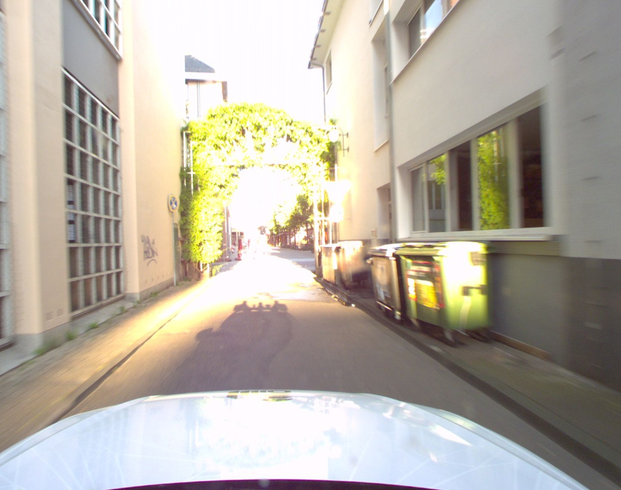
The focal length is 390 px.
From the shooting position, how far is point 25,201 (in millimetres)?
4701

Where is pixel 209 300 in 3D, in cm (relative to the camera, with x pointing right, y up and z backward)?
(-261, -139, -973)

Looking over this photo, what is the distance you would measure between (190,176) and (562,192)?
13333 millimetres

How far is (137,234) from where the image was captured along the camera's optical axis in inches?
360

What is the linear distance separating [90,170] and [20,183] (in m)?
4.61

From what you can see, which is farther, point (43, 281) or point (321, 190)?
point (321, 190)

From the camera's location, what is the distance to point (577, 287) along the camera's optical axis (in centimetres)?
424

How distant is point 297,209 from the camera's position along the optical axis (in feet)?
209

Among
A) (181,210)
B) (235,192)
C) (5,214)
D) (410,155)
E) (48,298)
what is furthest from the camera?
(235,192)

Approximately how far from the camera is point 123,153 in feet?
29.8

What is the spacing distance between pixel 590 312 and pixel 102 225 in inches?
360

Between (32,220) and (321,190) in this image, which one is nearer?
(32,220)

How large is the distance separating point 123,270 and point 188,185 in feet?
22.8

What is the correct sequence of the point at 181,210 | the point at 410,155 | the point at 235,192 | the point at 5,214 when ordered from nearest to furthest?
the point at 5,214 < the point at 410,155 < the point at 181,210 < the point at 235,192

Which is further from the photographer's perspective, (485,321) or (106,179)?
(106,179)

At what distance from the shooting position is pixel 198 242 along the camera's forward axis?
1463 centimetres

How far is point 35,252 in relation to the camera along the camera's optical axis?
4705 mm

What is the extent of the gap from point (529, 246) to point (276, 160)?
472 inches

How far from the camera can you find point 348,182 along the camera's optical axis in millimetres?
13673

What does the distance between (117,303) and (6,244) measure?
398 cm

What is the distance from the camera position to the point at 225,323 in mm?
7133

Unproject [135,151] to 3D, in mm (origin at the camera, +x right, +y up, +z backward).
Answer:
(-4352, 2291, -9136)

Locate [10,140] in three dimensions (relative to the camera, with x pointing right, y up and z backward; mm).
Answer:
(-3975, 1364, -4639)
